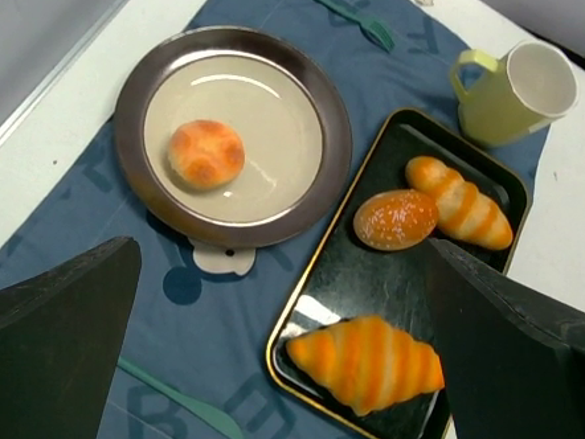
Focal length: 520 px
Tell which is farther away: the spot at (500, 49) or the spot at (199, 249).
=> spot at (500, 49)
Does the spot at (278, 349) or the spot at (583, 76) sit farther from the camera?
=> spot at (583, 76)
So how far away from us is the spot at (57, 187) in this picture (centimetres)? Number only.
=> 45.7
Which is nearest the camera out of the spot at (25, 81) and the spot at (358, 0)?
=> spot at (25, 81)
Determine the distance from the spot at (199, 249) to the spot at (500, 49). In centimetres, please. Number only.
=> 45.2
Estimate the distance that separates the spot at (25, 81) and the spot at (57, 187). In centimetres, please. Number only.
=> 11.0
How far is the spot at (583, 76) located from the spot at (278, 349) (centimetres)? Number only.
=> 53.4
